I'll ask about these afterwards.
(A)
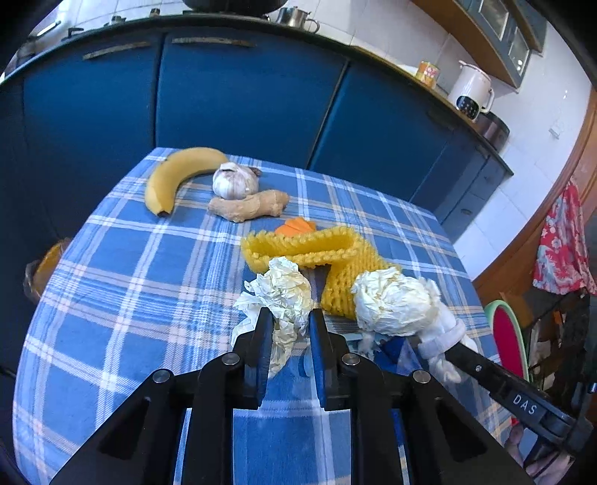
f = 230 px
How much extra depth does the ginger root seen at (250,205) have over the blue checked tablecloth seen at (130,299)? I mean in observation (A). 8.8 centimeters
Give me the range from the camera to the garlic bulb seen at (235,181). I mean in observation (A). 24.4 centimeters
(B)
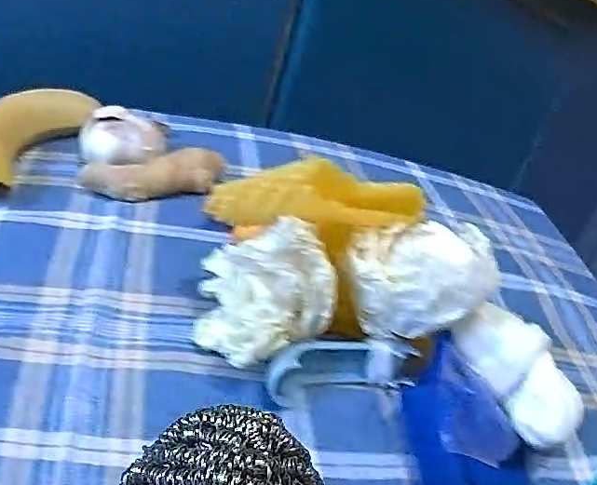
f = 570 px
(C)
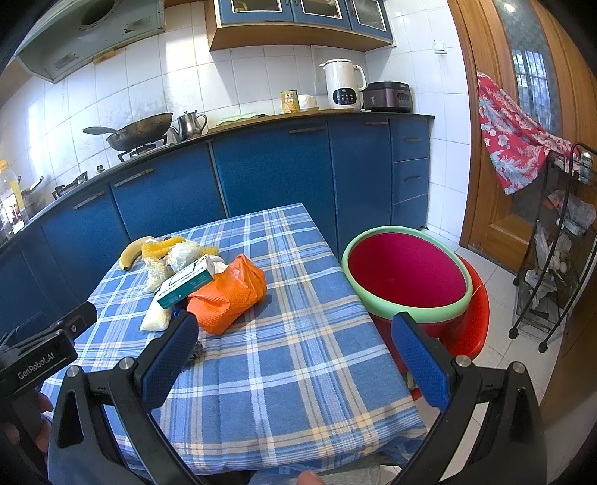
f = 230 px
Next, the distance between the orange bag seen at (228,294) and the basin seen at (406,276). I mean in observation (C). 40.6 centimeters
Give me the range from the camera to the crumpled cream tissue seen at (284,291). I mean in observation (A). 12.2 centimeters
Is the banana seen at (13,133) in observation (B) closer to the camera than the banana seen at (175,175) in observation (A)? no
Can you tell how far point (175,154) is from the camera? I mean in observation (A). 24.0 centimeters
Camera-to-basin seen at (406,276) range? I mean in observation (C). 48.8 centimeters
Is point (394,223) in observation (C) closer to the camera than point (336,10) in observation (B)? no
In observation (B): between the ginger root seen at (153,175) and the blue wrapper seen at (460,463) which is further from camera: the ginger root
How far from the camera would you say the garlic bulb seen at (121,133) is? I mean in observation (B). 34.9 centimeters
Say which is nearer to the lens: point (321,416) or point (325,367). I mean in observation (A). point (325,367)
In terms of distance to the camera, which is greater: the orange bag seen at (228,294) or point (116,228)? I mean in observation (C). point (116,228)
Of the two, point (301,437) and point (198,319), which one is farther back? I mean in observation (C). point (198,319)
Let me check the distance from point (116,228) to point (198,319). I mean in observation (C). 66.2 centimeters
